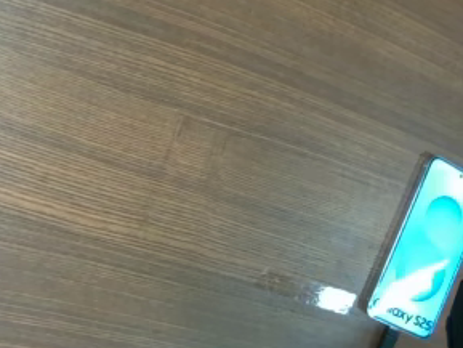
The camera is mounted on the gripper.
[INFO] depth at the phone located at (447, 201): 44.5 cm
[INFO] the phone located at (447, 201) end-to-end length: 14.5 cm
